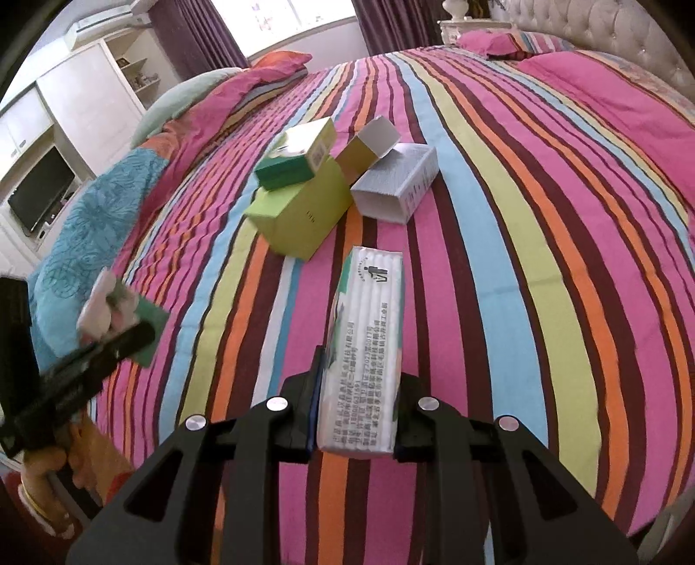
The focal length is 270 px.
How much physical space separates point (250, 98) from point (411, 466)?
1006mm

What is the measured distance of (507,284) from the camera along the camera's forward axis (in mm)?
156

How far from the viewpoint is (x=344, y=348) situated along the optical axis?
7.8cm

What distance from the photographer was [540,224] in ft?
0.561

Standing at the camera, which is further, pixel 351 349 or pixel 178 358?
pixel 178 358

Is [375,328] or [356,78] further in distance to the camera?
[356,78]

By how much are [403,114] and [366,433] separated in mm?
424

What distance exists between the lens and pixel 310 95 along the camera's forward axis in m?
0.626

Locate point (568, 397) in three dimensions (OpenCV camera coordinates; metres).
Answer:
(0.122, 0.063, 0.103)

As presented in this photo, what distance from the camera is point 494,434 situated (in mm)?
59

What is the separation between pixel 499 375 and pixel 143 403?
0.326 meters

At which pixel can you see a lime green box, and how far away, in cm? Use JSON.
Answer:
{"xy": [299, 217], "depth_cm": 20.3}

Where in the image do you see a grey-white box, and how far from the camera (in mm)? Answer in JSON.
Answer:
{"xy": [395, 182], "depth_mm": 199}

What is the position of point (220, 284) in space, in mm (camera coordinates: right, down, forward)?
(-136, -2, 252)

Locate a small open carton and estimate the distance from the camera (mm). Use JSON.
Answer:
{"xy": [369, 145], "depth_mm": 201}

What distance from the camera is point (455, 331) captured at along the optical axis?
152 millimetres

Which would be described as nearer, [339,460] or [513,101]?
[339,460]

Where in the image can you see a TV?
[41,191]

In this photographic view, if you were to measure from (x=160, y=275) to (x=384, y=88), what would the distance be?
0.569m

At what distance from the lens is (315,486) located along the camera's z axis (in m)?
0.124

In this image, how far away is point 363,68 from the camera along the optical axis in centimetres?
73.6
